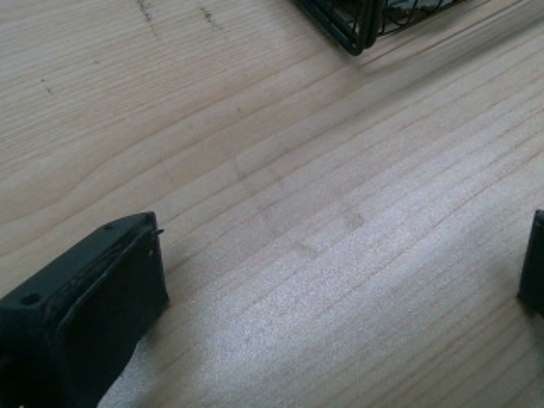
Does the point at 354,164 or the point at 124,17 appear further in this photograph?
the point at 124,17

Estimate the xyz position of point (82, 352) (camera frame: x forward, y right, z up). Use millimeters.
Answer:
(64, -31, -25)

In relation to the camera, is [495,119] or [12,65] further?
[12,65]

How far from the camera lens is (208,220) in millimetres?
109

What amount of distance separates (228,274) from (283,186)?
31mm

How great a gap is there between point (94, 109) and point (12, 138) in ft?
0.088

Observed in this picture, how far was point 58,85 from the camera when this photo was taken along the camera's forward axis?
137 millimetres

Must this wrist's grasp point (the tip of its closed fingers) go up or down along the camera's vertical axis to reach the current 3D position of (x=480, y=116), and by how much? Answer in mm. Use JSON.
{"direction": "up", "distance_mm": 37}

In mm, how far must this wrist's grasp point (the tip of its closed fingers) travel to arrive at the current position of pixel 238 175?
33

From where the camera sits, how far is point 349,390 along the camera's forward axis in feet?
0.284

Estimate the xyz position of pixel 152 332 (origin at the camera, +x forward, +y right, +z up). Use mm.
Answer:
(96, -30, -33)

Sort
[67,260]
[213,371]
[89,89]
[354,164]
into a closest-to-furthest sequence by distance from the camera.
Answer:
[67,260] < [213,371] < [354,164] < [89,89]

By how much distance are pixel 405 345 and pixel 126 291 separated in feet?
0.217

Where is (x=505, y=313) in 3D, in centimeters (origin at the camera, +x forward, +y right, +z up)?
(9.1, 6.1, -2.9)

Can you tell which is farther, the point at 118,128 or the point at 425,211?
the point at 118,128

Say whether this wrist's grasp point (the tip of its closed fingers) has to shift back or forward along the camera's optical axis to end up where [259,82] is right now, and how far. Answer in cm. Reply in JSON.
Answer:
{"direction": "forward", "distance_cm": 1.9}

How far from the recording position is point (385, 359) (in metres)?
0.089

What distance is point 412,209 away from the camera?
106 mm

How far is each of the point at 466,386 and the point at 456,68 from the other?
0.344ft

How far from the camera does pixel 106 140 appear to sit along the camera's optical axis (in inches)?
4.92

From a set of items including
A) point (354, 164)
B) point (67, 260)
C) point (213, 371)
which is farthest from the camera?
point (354, 164)

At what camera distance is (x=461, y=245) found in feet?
0.327

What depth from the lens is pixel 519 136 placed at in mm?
114

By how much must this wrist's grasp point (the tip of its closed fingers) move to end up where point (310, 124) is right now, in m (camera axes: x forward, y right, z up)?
(0.009, -0.006, 0.034)

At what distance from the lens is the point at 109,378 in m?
0.071

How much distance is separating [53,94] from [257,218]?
0.088m

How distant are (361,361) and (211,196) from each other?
0.203 feet
